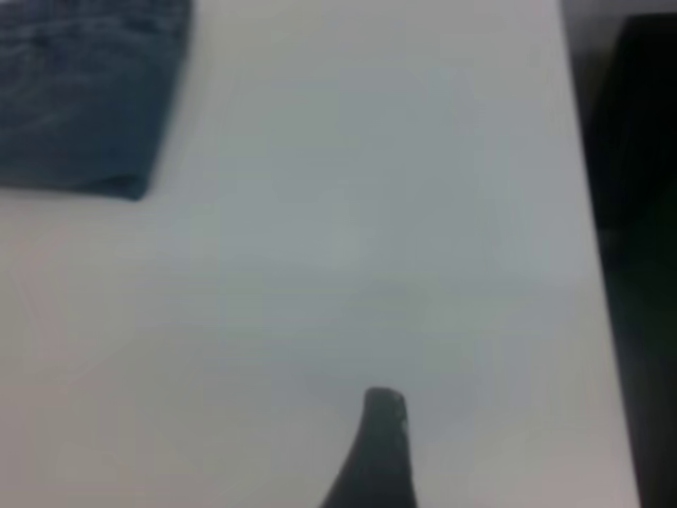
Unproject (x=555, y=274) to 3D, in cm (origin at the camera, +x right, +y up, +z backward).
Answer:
(16.0, -1.1, -46.5)

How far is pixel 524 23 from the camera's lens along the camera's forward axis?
61.2cm

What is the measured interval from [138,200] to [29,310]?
4.37 inches

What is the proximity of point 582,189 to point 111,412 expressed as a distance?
14.94 inches

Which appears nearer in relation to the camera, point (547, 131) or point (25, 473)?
point (25, 473)

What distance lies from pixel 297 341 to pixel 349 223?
0.104 metres

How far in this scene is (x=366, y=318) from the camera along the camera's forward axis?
1.455 ft

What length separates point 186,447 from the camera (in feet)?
1.297

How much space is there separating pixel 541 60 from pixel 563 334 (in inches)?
10.79

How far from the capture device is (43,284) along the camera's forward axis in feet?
1.489

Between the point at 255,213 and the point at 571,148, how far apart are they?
0.263 metres

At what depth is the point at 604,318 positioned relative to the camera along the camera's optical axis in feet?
1.470

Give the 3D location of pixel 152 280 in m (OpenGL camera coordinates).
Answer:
(-0.127, -0.015, -0.456)

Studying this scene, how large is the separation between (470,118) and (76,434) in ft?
1.261

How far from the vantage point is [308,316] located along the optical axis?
44.3 centimetres

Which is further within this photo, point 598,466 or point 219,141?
point 219,141

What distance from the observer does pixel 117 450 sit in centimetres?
39.4

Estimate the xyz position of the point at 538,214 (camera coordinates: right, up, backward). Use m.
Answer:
(0.157, 0.035, -0.493)

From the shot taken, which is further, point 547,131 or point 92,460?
point 547,131

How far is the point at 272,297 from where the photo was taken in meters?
0.451

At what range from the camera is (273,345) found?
43.2 centimetres
